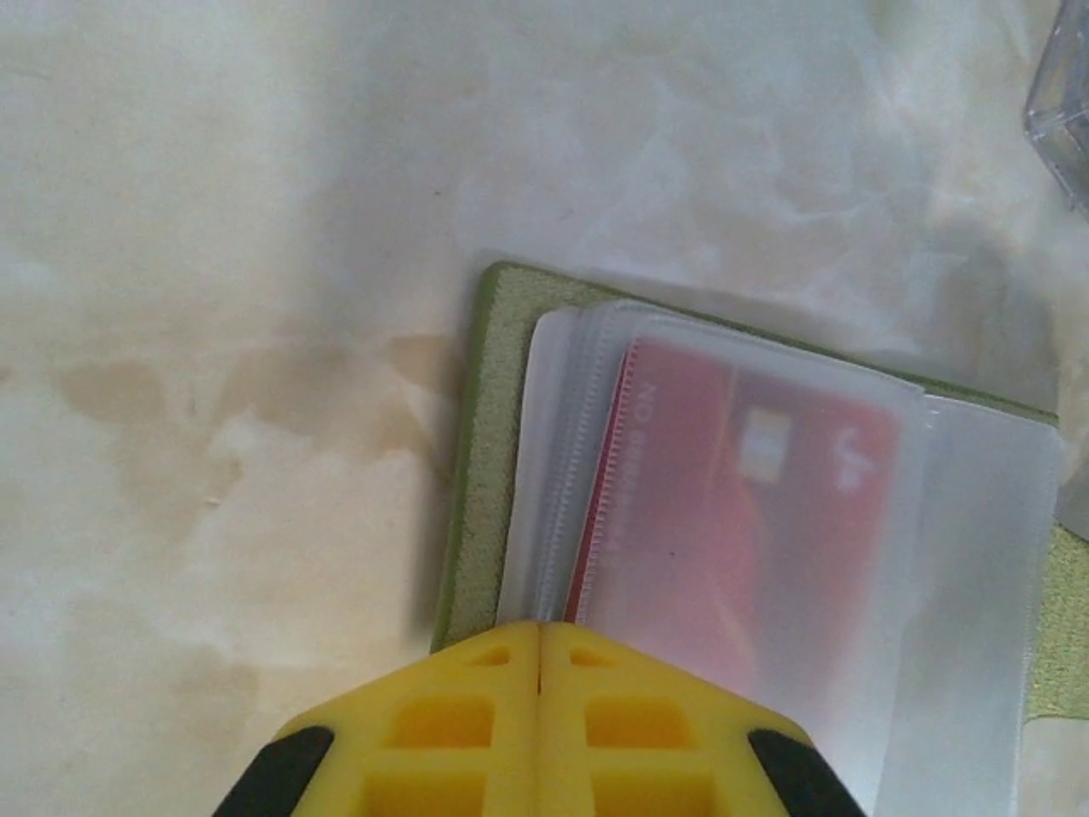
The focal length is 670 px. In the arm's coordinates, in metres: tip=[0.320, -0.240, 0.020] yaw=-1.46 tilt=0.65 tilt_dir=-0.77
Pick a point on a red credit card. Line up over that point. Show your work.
Red credit card: at (749, 502)
Spot straight below the gripper: (515, 641)
Error right in the image: about 0.037 m
Error up in the image: about 0.019 m
Image right, in the arm's axes = (cos(yaw), sin(yaw)) = (cos(-1.46), sin(-1.46)) = (0.111, -0.994)
Image up, in the arm's axes = (-sin(yaw), cos(yaw)) = (0.994, 0.111)
Move = error right * image right + error up * image up = 0.037 * (0.111, -0.994) + 0.019 * (0.994, 0.111) = (0.023, -0.035) m
Goal = tip + move = (0.320, -0.240) + (0.023, -0.035) = (0.343, -0.275) m
Length of the move = sqrt(0.023^2 + (-0.035)^2) = 0.042 m
Already lined up (within 0.02 m)? 0.042 >= 0.02, so no
